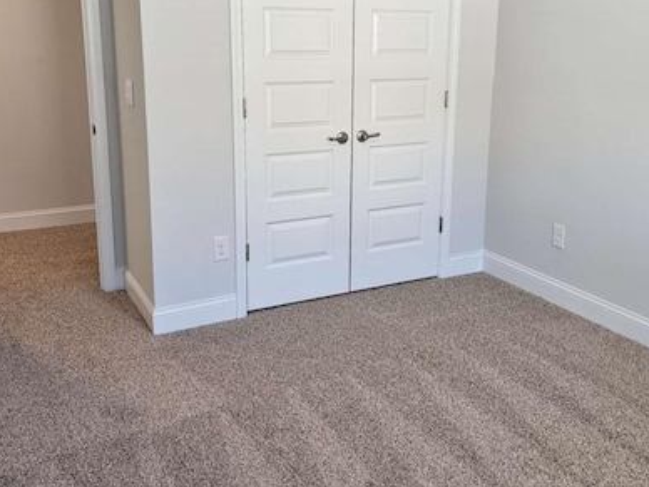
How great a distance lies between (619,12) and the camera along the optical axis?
3096mm

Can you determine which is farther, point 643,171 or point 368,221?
point 368,221

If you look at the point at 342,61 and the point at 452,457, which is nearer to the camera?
the point at 452,457

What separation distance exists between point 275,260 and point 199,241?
1.45 feet

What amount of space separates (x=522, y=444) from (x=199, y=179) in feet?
6.09

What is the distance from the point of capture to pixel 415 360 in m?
3.14

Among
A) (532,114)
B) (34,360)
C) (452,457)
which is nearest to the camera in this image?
(452,457)

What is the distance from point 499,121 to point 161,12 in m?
2.01

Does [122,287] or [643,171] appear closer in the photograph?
[643,171]

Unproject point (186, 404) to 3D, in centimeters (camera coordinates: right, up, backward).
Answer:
(-55, -63, -279)

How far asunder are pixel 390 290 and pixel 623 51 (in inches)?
69.8

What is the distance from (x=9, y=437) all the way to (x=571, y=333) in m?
2.52

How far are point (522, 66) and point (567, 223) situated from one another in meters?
0.91

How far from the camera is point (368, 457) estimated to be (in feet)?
8.01

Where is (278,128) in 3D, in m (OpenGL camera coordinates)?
(-0.23, 0.59, -3.44)

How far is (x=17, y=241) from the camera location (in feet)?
15.7

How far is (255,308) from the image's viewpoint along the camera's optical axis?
144 inches

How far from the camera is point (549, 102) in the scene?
357 centimetres

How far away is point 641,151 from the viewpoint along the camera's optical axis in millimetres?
3126

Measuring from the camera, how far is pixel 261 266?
362 centimetres

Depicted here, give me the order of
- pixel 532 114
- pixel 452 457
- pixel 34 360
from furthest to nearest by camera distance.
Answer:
pixel 532 114
pixel 34 360
pixel 452 457

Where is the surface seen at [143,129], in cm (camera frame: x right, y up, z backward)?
(-85, 54, -318)

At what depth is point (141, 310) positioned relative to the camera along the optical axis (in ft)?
11.8
